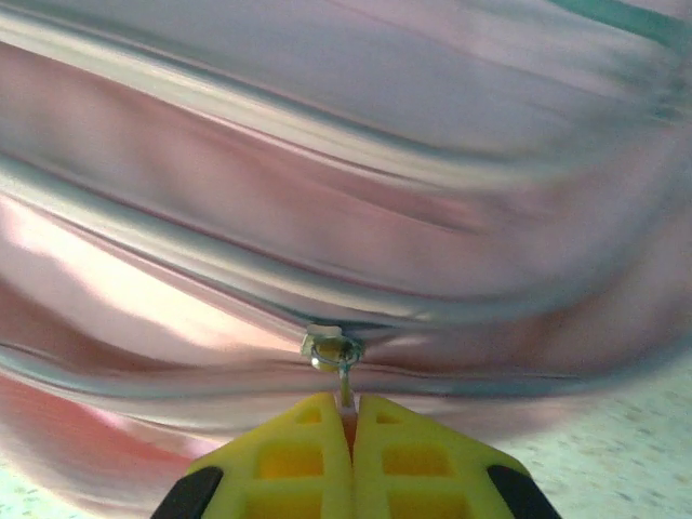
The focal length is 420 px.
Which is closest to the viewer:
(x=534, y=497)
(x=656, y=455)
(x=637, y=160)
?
(x=534, y=497)

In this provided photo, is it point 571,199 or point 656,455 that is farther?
point 656,455

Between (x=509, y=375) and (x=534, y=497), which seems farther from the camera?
(x=509, y=375)

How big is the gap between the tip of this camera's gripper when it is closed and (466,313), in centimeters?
7.0

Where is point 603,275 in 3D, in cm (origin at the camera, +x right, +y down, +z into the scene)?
(9.2, 0.4, 15.1)

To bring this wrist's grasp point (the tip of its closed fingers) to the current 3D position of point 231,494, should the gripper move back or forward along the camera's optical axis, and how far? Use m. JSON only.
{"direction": "back", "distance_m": 0.035}

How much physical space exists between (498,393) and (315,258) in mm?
84

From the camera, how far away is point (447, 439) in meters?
0.072

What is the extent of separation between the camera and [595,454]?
166 millimetres

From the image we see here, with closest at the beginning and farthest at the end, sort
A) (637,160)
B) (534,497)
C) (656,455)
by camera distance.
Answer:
(534,497), (637,160), (656,455)

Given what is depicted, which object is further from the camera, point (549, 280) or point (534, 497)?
point (549, 280)

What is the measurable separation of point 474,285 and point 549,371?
47 millimetres

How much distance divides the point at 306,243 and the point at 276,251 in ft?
0.035

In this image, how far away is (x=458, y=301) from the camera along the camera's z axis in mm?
148

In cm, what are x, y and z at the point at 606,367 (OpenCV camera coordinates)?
(9.9, 3.9, 16.0)

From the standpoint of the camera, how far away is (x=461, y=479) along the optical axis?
0.061 meters

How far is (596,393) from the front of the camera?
162 millimetres

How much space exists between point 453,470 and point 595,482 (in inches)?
5.59

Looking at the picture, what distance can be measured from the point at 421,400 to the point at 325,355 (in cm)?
4.0

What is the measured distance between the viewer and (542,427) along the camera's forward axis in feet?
0.537

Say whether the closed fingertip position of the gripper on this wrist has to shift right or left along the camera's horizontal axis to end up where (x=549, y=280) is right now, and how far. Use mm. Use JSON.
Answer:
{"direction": "right", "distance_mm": 70}

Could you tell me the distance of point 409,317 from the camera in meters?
0.147

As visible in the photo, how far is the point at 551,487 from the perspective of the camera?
6.59 inches

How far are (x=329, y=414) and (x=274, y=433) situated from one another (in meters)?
0.014

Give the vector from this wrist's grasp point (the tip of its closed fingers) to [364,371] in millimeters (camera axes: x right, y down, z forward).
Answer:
(5, 4, 58)

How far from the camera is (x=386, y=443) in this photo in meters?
0.073

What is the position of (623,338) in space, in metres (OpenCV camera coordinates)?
(0.104, 0.028, 0.158)
